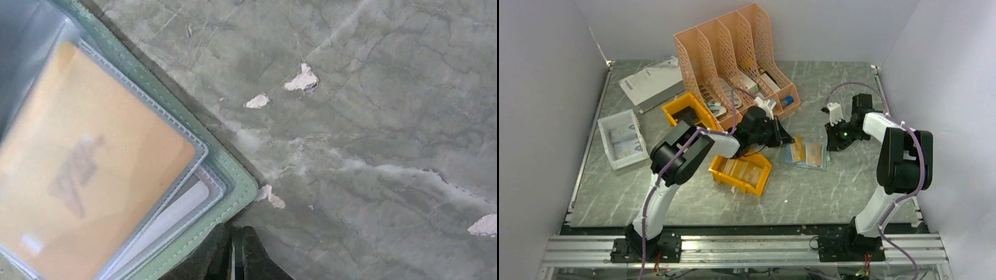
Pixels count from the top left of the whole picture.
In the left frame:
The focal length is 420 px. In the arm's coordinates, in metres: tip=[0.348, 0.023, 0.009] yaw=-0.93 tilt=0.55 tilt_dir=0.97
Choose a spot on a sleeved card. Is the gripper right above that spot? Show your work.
Sleeved card: pixel (78, 187)
Spot straight below the gripper: (241, 227)
Error right in the picture ~ -0.056 m
Error up in the picture ~ 0.015 m
Picture right, in the arm's axes = (cos(yaw), sin(yaw)) = (cos(-0.93), sin(-0.93)) = (0.598, -0.802)
Picture up, in the arm's axes = (-sin(yaw), cos(yaw)) = (0.802, 0.598)
Move = error right * picture right + error up * picture up = -0.056 * (0.598, -0.802) + 0.015 * (0.802, 0.598) = (-0.021, 0.054) m
New position = tip + move = (0.348, 0.023) + (-0.021, 0.054) = (0.327, 0.077) m
Length of the move = sqrt((-0.021)**2 + 0.054**2) = 0.058 m
Lined up (within 0.02 m)? 0.058 >= 0.02, so no
